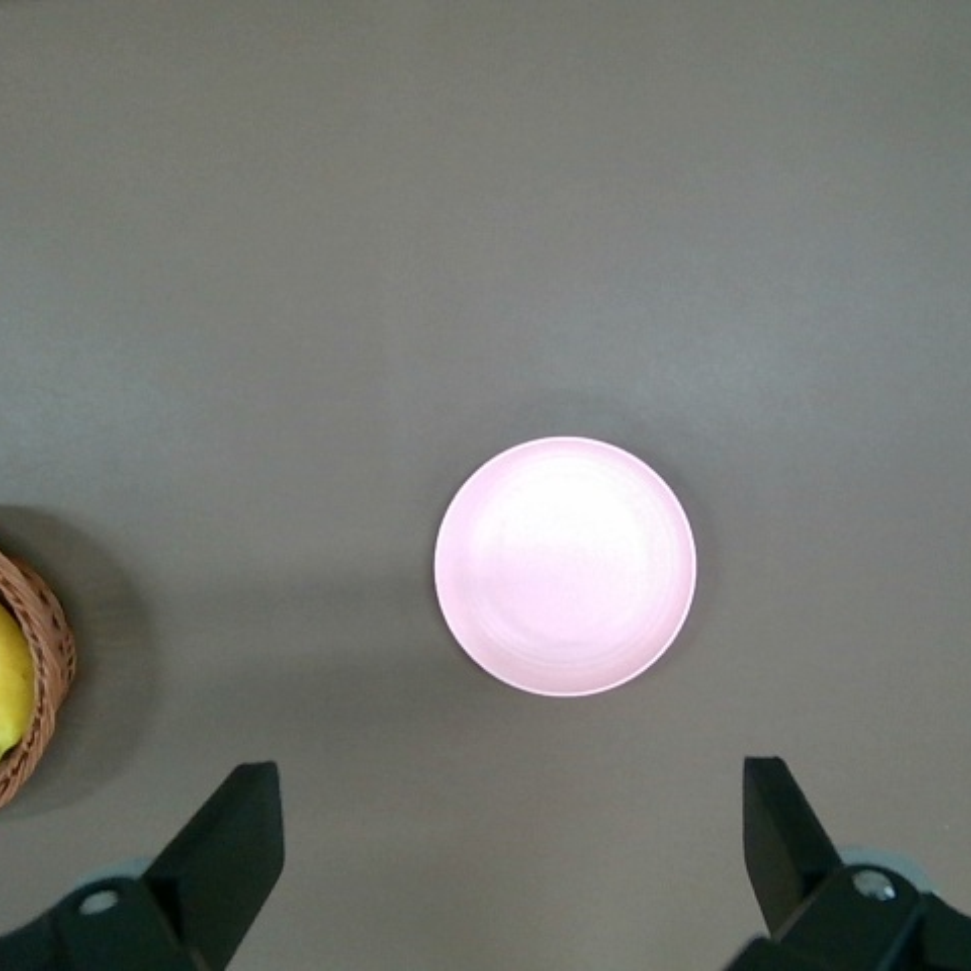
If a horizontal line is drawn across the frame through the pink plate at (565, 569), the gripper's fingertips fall below it.
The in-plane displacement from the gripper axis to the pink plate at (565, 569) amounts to 0.6 in to the right and 2.1 in down.
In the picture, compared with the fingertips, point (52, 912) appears lower.
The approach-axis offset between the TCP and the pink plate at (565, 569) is 17.3 in.
